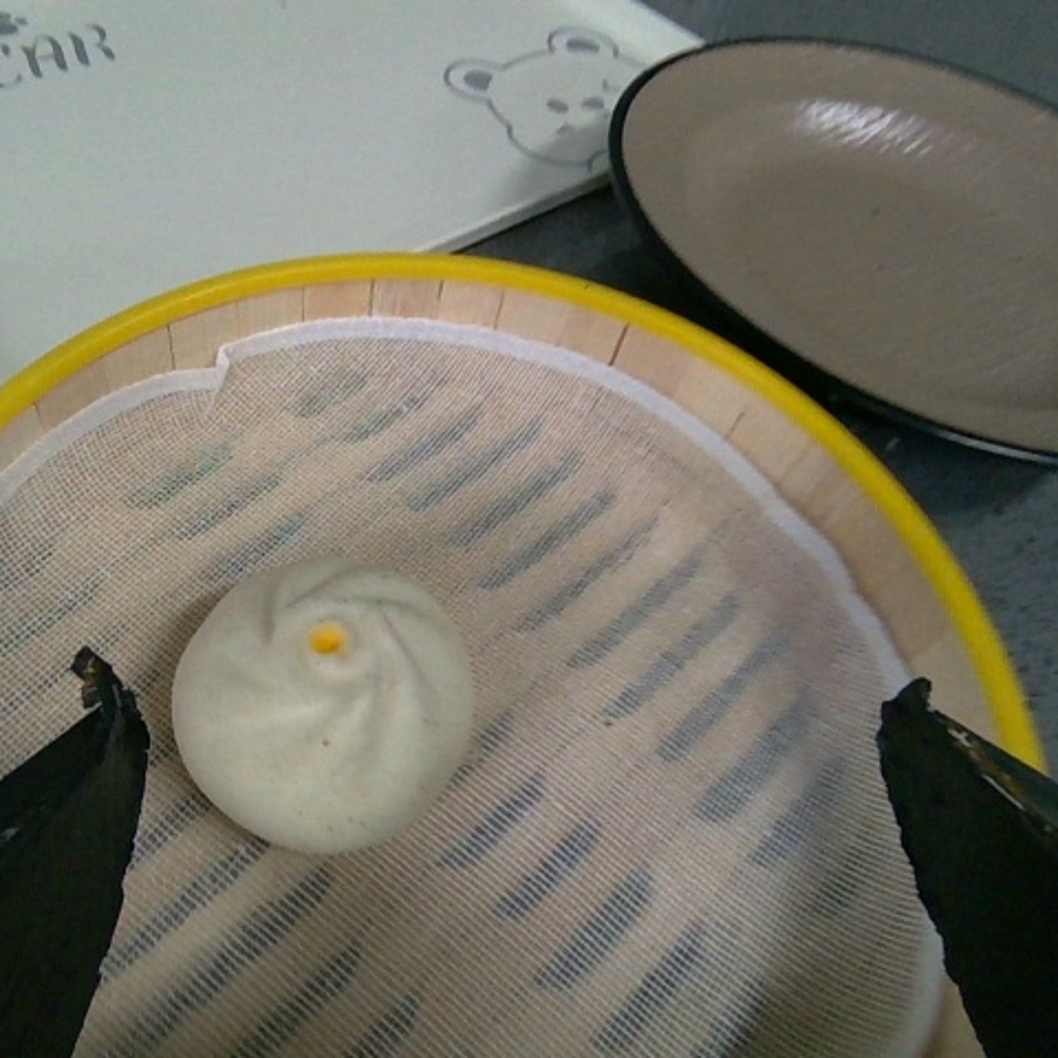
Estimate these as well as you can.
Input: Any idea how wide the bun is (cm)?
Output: It measures about 5.4cm.
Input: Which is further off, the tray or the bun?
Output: The tray is the more distant one.
